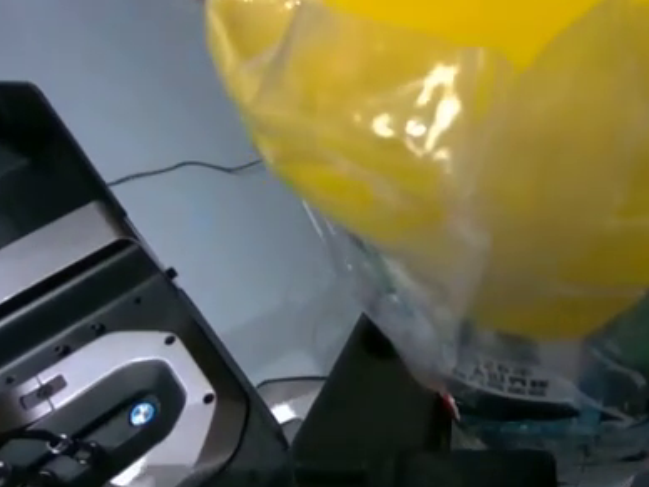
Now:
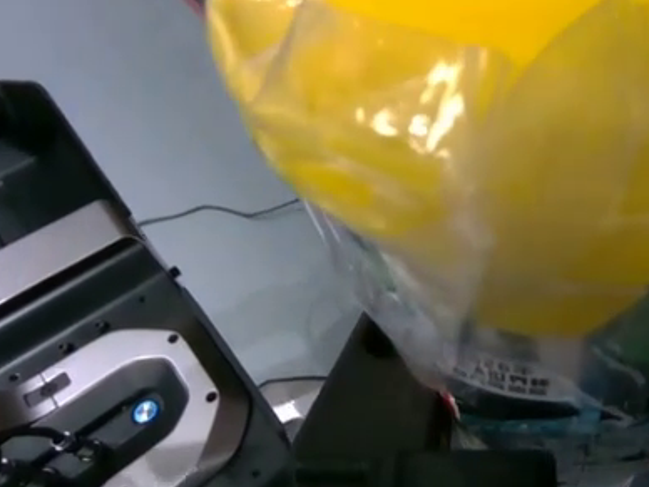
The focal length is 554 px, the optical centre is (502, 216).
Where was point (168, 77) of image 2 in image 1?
[160, 47]
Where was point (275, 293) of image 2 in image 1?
[253, 242]
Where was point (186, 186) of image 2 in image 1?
[173, 145]
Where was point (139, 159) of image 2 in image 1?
[130, 121]
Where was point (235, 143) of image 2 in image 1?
[221, 106]
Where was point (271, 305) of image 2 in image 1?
[249, 252]
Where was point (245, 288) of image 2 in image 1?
[225, 237]
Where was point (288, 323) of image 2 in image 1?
[264, 269]
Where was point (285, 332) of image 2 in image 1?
[261, 277]
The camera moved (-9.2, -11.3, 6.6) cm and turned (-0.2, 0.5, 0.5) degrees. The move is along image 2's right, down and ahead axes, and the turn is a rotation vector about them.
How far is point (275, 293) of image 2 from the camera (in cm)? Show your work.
Match in image 1: (253, 242)
Lens distortion: small
With the camera's turn undone = (253, 242) rotated by (0.2, -0.5, -0.5) degrees = (247, 242)
Parallax in y = 242 − 293 = -51 px
Pixels from centre = 242 − 216 = 26 px
Depth = (focal length × move down − pixels from centre × move ahead) ÷ parallax = (554 × (-11.3) − 26 × 6.6) ÷ (-51) = (-6260.2 − 171.6) ÷ (-51) = -6431.8 ÷ (-51) = 126.1 cm
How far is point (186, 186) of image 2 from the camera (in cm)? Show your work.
Match in image 1: (173, 145)
Lens distortion: small
With the camera's turn undone = (173, 145) rotated by (0.2, -0.5, -0.5) degrees = (166, 146)
Parallax in y = 146 − 186 = -40 px
Pixels from centre = 146 − 216 = -70 px
Depth = (focal length × move down − pixels from centre × move ahead) ÷ parallax = (554 × (-11.3) − (-70) × 6.6) ÷ (-40) = (-6260.2 − (-462)) ÷ (-40) = -5798.2 ÷ (-40) = 145.0 cm
